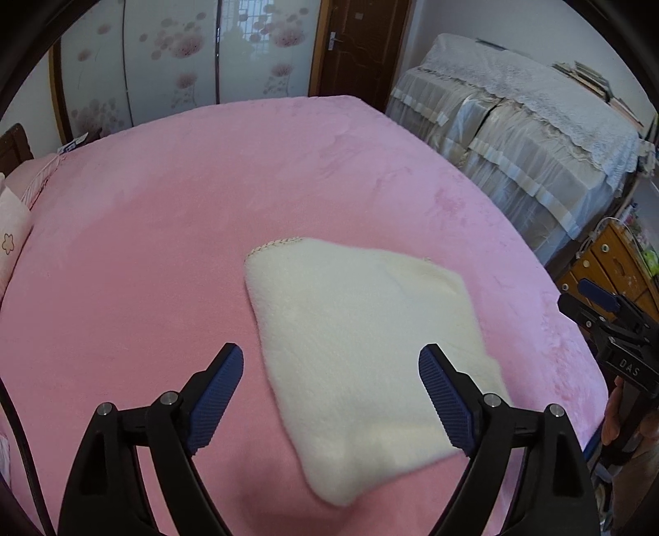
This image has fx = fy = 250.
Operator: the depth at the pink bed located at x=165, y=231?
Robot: 41.2 centimetres.
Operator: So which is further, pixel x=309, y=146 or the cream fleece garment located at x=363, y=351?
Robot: Pixel x=309, y=146.
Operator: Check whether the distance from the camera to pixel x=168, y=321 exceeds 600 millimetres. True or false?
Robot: False.
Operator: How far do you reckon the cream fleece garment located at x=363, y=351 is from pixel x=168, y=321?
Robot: 27.0 centimetres.
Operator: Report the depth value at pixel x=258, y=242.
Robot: 41.6 centimetres.
